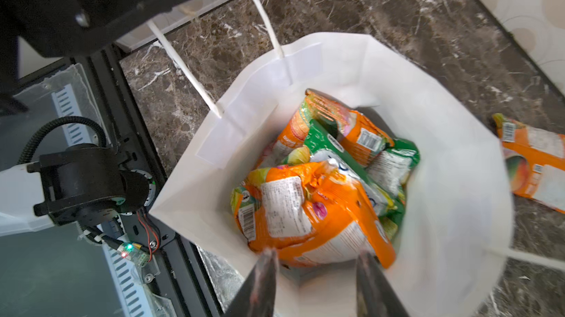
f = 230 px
Range to the top packet? Measure in metres. Answer: 0.202 metres.
Left or right: which way must the jaws travel to line up with the top packet? Answer: Left.
